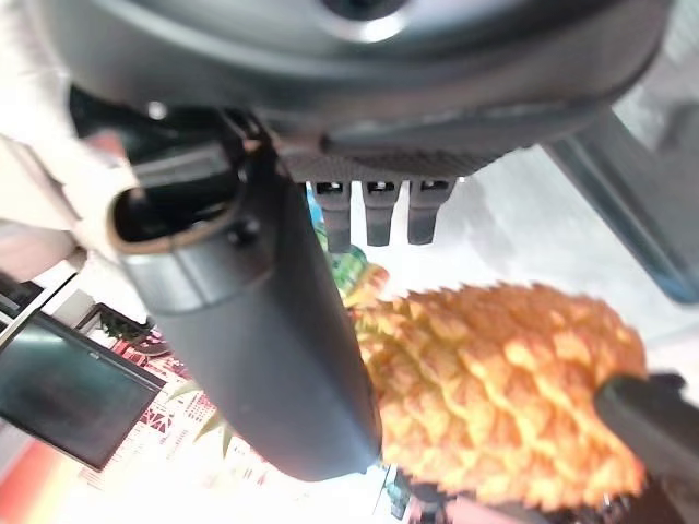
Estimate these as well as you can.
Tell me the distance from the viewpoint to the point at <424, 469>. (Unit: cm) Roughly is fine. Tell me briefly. Relative to the camera, the point at <424, 469> sits at a depth of 12 cm.
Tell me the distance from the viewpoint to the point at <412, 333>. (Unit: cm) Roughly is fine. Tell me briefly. Relative to the camera, the point at <412, 333> sits at a depth of 12 cm.
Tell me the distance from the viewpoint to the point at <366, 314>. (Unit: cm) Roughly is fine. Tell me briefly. Relative to the camera, the point at <366, 314> sits at a depth of 14 cm.
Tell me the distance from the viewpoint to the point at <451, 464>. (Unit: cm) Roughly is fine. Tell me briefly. Relative to the camera, the point at <451, 464> sits at a depth of 11 cm.
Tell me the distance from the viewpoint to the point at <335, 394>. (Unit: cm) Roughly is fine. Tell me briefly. Relative to the camera, the point at <335, 394> sits at a depth of 8 cm.
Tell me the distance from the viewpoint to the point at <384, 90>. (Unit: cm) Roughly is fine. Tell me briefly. Relative to the camera, the point at <384, 90> sits at a depth of 5 cm.
